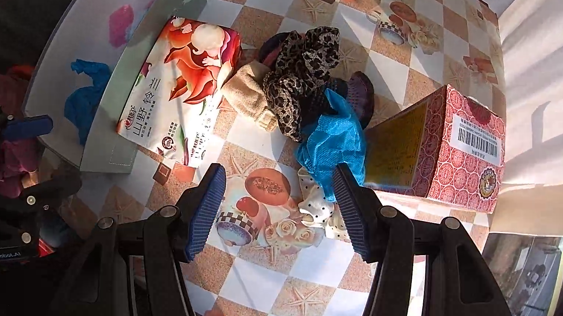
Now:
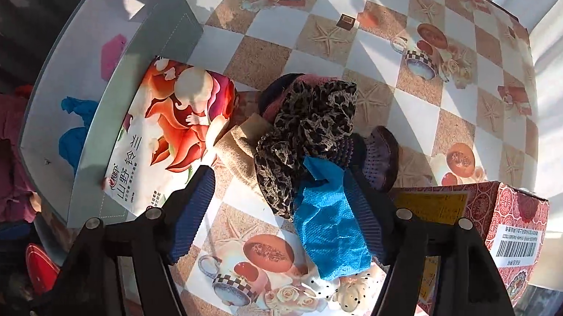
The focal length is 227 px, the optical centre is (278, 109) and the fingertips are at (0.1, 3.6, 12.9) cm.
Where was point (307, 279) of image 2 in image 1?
[305, 204]
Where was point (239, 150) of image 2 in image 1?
[244, 88]
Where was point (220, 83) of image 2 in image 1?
[230, 35]
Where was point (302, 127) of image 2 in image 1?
[301, 61]
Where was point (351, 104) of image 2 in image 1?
[336, 42]
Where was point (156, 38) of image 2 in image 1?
[172, 2]
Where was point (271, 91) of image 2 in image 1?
[269, 45]
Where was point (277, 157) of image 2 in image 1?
[285, 86]
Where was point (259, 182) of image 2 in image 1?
[274, 106]
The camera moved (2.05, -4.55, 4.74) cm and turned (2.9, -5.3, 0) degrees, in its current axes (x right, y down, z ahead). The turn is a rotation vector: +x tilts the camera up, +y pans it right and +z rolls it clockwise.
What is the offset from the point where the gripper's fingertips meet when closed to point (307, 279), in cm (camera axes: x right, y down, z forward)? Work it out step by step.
Same point in image 1: (305, 204)
Lens distortion: too large to triangulate
Depth ≈ 16.0 cm
Right of the camera ≈ 2.6 cm
Down from the camera ≈ 15.3 cm
From the fingertips = (right, down, depth) - fingertips = (2.6, 15.3, 16.0) - (0.1, 3.6, 12.9) = (2.5, 11.7, 3.1) cm
Between the fingers? no
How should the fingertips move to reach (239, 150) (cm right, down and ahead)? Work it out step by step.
Same point in image 1: (244, 88)
Lens distortion: small
Corrected for the turn = (244, 88) rotated by (-2.9, 5.3, 0) degrees = (265, 100)
Disparity in y = 100 - 150 = -50 px
Pixels from centre = 100 - 109 = -9 px
Depth = (focal length * move down - pixels from centre * move ahead) / disparity = (227 * (-4.55) - (-9) * 4.74) / (-50) = (-1032.85 - (-42.66)) / (-50) = -990.19 / (-50) = 19.8 cm
Right of the camera = (x - centre x) * depth / focal length = (239 - 278) * 19.8 / 227 = -3.4 cm
Down from the camera = (y - centre y) * depth / focal length = (150 - 109) * 19.8 / 227 = 3.6 cm
From the fingertips = (right, down, depth) - fingertips = (-3.4, 3.6, 19.8) - (0.1, 3.6, 12.9) = (-3.5, 0.0, 6.9) cm
Between the fingers? no
